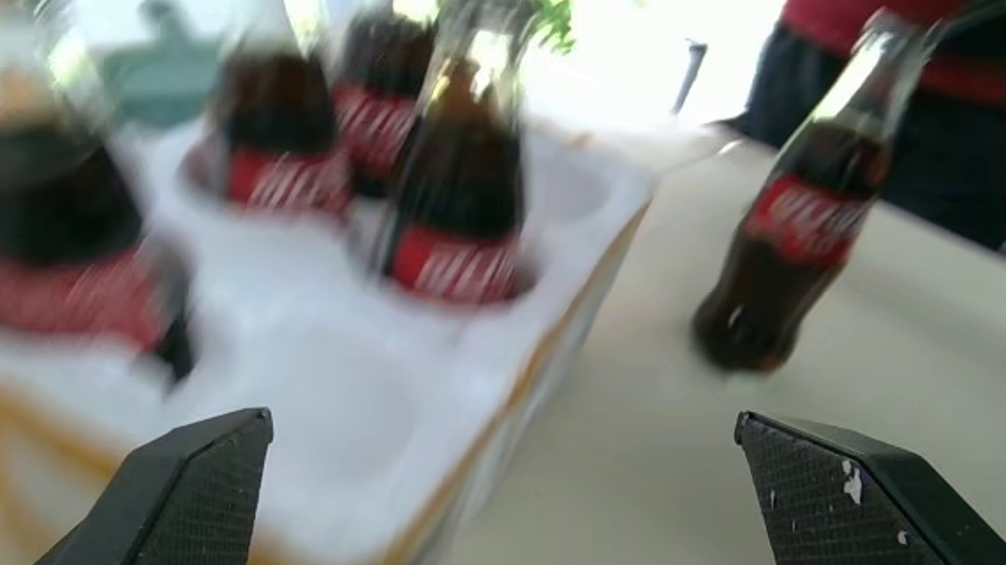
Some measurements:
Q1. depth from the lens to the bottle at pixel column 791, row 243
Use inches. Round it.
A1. Approximately 13in.

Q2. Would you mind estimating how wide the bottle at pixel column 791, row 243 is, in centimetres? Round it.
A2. Probably around 5cm.

